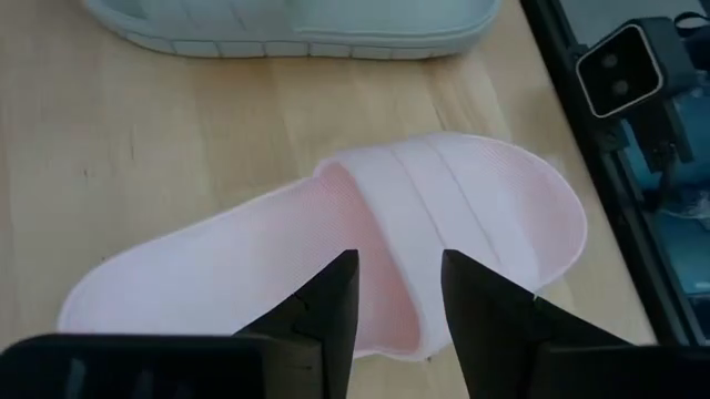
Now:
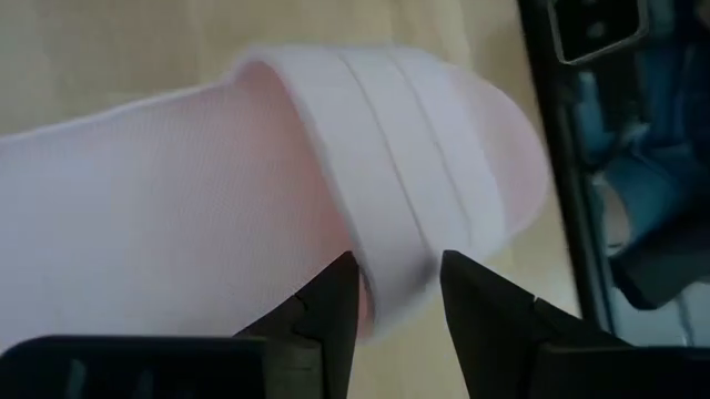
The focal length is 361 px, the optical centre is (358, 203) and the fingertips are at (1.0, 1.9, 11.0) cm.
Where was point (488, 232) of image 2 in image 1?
[522, 275]
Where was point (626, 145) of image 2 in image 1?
[677, 183]
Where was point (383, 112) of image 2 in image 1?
[424, 187]
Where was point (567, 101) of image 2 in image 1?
[608, 148]
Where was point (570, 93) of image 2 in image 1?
[612, 140]
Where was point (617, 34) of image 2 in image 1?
[640, 90]
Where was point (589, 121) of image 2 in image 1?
[636, 163]
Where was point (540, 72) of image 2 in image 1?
[577, 125]
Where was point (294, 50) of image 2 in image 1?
[359, 151]
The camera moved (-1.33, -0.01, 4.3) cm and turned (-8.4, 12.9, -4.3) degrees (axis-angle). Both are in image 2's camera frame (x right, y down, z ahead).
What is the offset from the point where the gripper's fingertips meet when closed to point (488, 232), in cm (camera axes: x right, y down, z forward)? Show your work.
Match in image 1: (522, 275)
Lens distortion: small
Without the rotation = (522, 275) rotated by (8.4, -12.9, 4.3) degrees = (426, 226)
Disparity in x = 426 − 488 = -62 px
Pixels from centre = 426 − 358 = 68 px
Depth = (focal length × move right − pixels from centre × move ahead) ÷ disparity = (361 × (-1.33) − 68 × 4.3) ÷ (-62) = (-480.13 − 292.4) ÷ (-62) = -772.53 ÷ (-62) = 12.5 cm
Right of the camera = (x − centre x) × depth ÷ focal length = (488 − 358) × 12.5 ÷ 361 = 4.5 cm
Down from the camera = (y − centre y) × depth ÷ focal length = (232 − 203) × 12.5 ÷ 361 = 1.0 cm
Offset = (right, down, depth) − fingertips = (4.5, 1.0, 12.5) − (1.0, 1.9, 11.0) = (3.5, -0.9, 1.5) cm
If I closed now, would that point be between the fingertips? no
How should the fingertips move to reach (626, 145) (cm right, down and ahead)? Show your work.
Match in image 1: (677, 183)
Lens distortion: small
Without the rotation = (677, 183) rotated by (8.4, -12.9, 4.3) degrees = (560, 154)
Disparity in x = 560 − 626 = -66 px
Pixels from centre = 560 − 358 = 202 px
Depth = (focal length × move right − pixels from centre × move ahead) ÷ disparity = (361 × (-1.33) − 202 × 4.3) ÷ (-66) = (-480.13 − 868.6) ÷ (-66) = -1348.73 ÷ (-66) = 20.4 cm
Right of the camera ≈ 15.4 cm
Down from the camera ≈ -3.3 cm
Offset = (right, down, depth) − fingertips = (15.4, -3.3, 20.4) − (1.0, 1.9, 11.0) = (14.4, -5.2, 9.4) cm
If I closed now, would that point be between the fingertips? no
